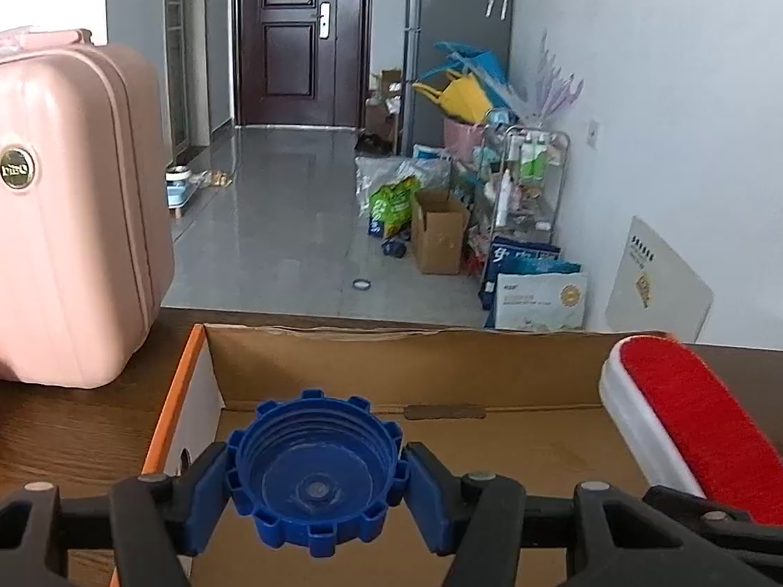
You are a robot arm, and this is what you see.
Q1. If you stood behind the camera looking the way it points, which hand would be on the side of the pink suitcase located at <9, 162>: left or right?
1. left
2. right
A1. 1

Q2. Which side edge, left or right, would the pink suitcase located at <9, 162> leave the frame through if it took the shortest horizontal path out?
1. left
2. right
A2. 1

